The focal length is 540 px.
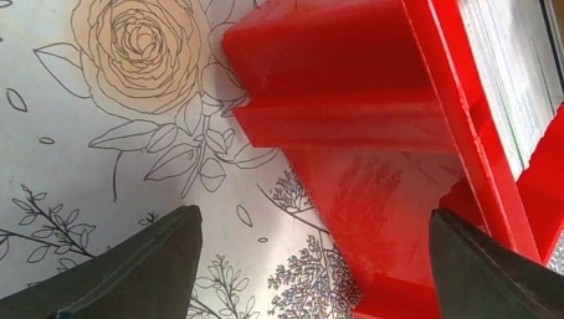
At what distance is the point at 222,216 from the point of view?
6.39 inches

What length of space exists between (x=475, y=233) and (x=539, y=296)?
0.111 ft

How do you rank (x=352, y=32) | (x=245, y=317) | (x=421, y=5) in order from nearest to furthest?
(x=421, y=5)
(x=352, y=32)
(x=245, y=317)

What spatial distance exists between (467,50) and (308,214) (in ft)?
0.316

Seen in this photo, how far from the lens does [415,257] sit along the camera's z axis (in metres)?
0.172

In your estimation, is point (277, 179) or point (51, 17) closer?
point (51, 17)

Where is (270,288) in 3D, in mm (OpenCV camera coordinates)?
(-4, 42, 176)

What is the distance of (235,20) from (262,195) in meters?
0.055

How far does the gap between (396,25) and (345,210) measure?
0.264 ft

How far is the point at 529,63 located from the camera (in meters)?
0.131

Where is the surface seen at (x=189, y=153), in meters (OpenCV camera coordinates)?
(-0.026, -0.002, 0.153)

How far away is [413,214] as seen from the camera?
0.158 metres

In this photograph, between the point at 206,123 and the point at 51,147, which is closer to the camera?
the point at 51,147

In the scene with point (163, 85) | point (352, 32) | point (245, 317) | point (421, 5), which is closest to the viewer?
point (421, 5)

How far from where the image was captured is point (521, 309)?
7.9cm

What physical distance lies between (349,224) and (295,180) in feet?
0.078

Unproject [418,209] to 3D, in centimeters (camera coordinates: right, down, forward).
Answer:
(4.0, 1.5, 15.5)

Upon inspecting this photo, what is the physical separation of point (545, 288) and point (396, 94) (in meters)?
0.054

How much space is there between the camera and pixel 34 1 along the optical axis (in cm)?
12.5

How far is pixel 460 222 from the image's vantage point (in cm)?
12.4

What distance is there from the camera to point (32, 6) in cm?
12.5

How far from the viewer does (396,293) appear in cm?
19.0

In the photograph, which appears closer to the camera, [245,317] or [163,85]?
[163,85]
